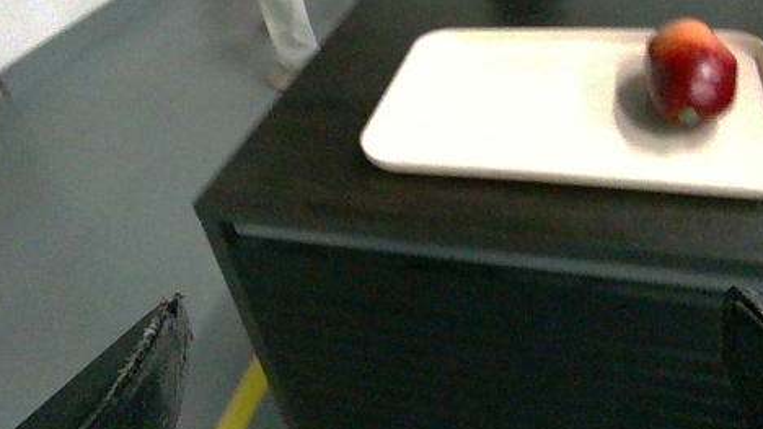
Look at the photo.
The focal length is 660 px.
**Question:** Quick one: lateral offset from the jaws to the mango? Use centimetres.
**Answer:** Measured sideways from the fingers, the position of the mango is 19.5 centimeters right.

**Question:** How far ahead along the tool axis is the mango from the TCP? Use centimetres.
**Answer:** Measured along the approach axis, the fingertips are short of the mango by 34.5 centimeters.

